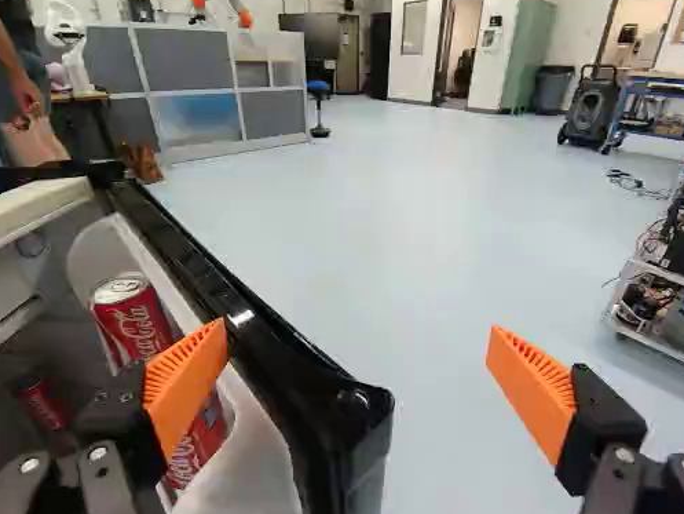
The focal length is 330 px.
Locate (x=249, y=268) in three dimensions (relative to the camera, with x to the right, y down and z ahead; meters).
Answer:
(-0.477, 0.062, 1.764)

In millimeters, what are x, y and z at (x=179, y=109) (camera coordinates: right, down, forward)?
(-1629, -1484, 3425)

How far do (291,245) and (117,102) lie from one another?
7.857 feet

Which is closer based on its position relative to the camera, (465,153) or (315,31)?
(465,153)

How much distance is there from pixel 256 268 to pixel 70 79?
2020mm

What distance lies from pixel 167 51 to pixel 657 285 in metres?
4.024

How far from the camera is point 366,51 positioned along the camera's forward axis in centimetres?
846.8

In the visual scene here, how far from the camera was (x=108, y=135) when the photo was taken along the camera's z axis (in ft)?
9.011

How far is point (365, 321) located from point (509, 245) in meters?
1.120

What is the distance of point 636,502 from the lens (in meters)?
0.084

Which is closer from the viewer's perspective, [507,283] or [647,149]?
[507,283]

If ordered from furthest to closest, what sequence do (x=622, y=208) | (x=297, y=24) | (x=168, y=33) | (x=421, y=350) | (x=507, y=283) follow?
(x=297, y=24)
(x=168, y=33)
(x=622, y=208)
(x=507, y=283)
(x=421, y=350)

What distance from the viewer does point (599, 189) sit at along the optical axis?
9.078 feet

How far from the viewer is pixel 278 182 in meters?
3.029

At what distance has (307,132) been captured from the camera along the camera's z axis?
4.479 m

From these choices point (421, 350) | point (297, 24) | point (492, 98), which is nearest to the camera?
point (421, 350)

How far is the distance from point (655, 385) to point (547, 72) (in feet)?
22.534

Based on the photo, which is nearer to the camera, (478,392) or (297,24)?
(478,392)

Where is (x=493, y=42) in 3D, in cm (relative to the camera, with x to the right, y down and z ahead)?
(284.9, -402.0, 596.4)

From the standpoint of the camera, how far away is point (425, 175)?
10.255 feet

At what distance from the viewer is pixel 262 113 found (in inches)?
157.27

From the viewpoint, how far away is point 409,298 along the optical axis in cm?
150.9

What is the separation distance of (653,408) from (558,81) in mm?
6863
